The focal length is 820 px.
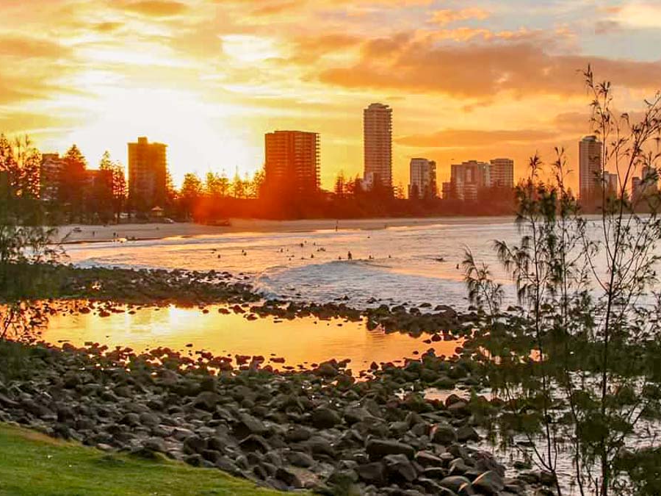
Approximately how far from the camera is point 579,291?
9.93 m

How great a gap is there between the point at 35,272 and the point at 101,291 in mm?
28881

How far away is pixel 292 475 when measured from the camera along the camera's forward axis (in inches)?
419

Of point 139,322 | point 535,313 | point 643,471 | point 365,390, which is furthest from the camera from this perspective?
point 139,322

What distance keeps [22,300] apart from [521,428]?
7553 mm

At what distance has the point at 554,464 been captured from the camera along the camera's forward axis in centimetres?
1048

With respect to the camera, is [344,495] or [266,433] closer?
[344,495]

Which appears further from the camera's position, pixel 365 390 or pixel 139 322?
pixel 139 322

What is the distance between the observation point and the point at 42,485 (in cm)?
741

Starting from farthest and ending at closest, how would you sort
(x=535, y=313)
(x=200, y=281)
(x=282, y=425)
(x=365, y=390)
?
(x=200, y=281) → (x=365, y=390) → (x=282, y=425) → (x=535, y=313)

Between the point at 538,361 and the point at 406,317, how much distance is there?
2187 centimetres

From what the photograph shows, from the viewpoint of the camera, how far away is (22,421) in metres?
12.5

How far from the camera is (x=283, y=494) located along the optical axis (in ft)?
26.5

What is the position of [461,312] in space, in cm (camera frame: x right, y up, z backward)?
(520, -257, -3256)

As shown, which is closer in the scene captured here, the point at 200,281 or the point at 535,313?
the point at 535,313

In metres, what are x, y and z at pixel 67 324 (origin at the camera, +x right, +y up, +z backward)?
(-9.28, -2.70, -29.00)

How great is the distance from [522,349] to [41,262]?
294 inches

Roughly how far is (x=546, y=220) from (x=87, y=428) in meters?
7.49

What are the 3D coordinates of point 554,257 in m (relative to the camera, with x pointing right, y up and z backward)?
(2.47, -0.11, -9.04)

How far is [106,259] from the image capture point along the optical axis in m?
65.0

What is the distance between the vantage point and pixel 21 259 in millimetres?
12258

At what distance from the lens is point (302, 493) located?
31.0 ft

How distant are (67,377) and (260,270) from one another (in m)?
36.5
